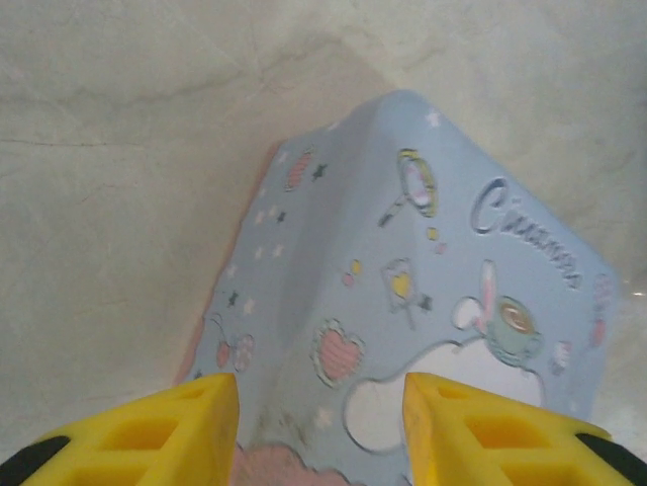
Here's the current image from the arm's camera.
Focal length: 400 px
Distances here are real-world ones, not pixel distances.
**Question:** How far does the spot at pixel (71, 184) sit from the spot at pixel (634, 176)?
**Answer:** 47.2 cm

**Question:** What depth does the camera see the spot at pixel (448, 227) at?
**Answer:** 12.7 cm

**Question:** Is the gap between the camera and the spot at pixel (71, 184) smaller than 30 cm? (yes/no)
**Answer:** Yes

